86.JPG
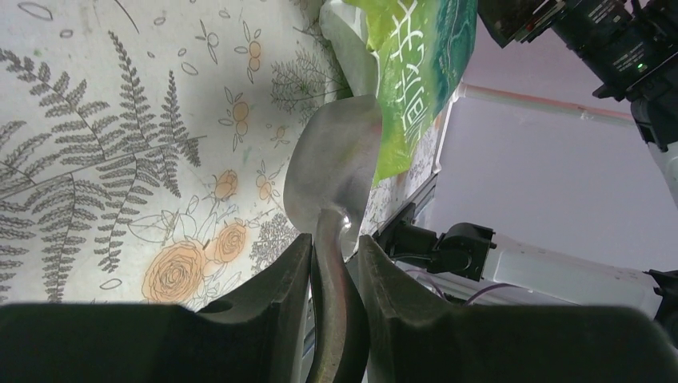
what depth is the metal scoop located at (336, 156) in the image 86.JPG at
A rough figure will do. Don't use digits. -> Sixteen centimetres.
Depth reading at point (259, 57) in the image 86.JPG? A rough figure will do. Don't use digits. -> Twenty centimetres.
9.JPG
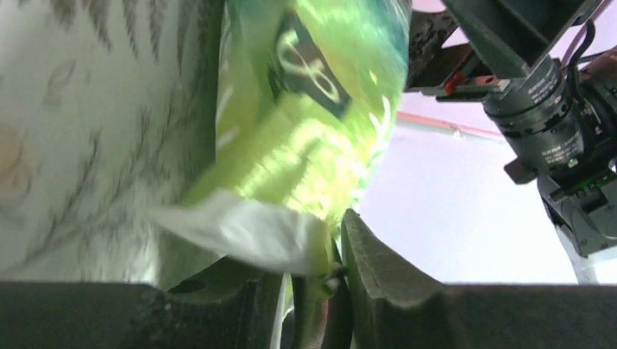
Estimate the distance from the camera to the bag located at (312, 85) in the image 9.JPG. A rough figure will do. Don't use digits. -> Eleven centimetres.
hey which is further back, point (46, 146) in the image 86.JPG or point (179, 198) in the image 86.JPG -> Point (179, 198) in the image 86.JPG.
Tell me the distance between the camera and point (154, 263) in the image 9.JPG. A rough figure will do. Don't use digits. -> Fourteen centimetres.
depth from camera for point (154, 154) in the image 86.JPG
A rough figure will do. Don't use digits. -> Sixteen centimetres.
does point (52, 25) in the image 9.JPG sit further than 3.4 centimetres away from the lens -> Yes.
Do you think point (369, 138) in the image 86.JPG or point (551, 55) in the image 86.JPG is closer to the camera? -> Point (369, 138) in the image 86.JPG.
